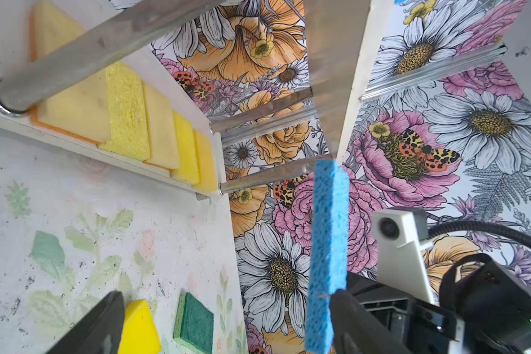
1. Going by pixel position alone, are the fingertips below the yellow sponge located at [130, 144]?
yes
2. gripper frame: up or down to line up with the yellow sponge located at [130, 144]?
down
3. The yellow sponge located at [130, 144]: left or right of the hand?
left
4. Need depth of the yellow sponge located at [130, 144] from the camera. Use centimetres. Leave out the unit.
30
